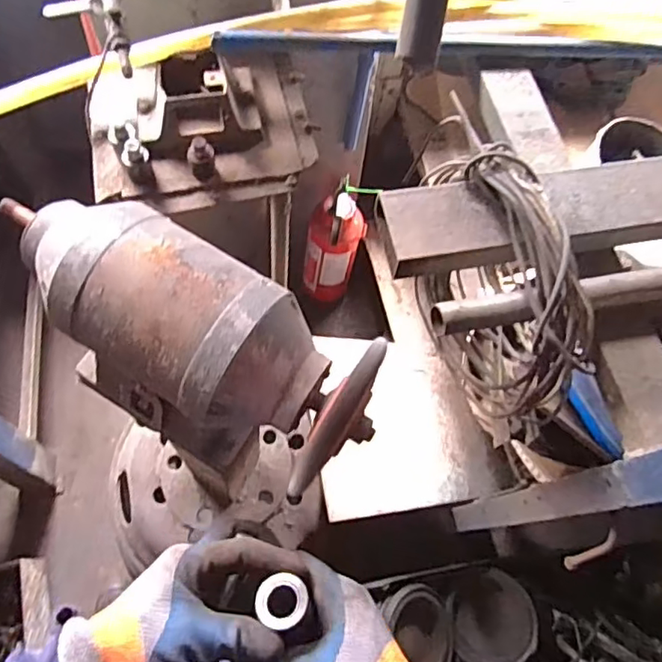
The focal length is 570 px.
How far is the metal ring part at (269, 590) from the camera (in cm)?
39.5
